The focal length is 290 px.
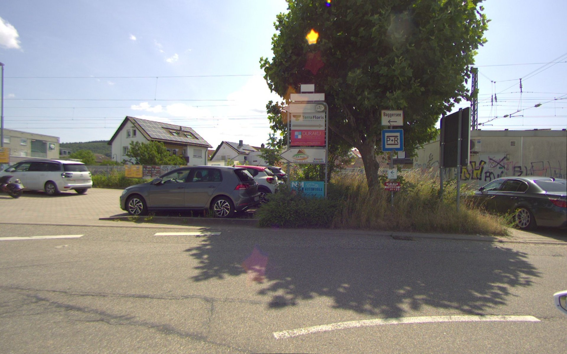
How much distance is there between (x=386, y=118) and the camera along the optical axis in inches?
320

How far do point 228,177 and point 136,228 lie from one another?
2.55 metres

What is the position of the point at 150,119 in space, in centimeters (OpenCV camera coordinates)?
(-2366, -995, 5085)

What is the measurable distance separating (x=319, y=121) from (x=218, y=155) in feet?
201

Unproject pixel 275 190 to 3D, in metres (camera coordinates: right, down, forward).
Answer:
(-0.36, 0.39, 10.19)

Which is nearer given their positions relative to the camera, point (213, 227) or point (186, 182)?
point (213, 227)

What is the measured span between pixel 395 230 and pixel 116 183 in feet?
59.9

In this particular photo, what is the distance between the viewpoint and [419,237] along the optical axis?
22.6 ft

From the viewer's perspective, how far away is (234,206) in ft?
26.1

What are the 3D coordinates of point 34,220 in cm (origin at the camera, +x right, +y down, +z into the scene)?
(-664, 105, 768)

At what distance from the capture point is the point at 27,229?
22.0 feet

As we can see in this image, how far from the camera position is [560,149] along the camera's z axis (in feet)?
45.0

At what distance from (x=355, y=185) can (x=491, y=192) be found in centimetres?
404

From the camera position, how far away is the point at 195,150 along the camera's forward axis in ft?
172

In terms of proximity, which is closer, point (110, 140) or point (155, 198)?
point (155, 198)

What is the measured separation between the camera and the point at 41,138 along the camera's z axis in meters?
75.9

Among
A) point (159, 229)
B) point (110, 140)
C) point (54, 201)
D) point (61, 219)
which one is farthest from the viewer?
point (110, 140)

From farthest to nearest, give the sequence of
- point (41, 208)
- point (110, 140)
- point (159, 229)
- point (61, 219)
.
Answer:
point (110, 140) > point (41, 208) > point (61, 219) > point (159, 229)

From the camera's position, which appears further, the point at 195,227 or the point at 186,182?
the point at 186,182

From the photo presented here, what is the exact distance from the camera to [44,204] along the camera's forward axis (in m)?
10.7

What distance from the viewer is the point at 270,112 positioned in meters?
10.8

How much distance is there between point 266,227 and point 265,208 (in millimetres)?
481

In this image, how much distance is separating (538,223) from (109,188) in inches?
790
